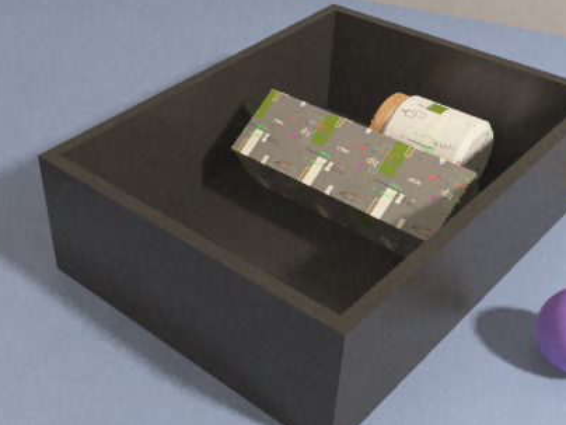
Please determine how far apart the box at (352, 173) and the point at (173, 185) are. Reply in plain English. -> A string stretched from the box at (352, 173) to the point at (173, 185) would measure 0.18 m.
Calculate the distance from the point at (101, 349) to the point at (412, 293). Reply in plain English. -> The Euclidean distance from the point at (101, 349) to the point at (412, 293) measures 0.25 m.
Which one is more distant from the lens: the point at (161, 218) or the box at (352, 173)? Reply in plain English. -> Comparing the point at (161, 218) with the box at (352, 173), the object at greater depth is the box at (352, 173).
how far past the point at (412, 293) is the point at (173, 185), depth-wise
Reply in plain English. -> Along the optical axis, the point at (173, 185) is offset behind the point at (412, 293) by 0.22 m.
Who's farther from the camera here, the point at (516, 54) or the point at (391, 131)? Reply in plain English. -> In this photo, of the point at (516, 54) and the point at (391, 131), the more distant one is the point at (516, 54).
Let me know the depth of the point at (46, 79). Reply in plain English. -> Along the camera's viewing axis, the point at (46, 79) is 0.99 m out.
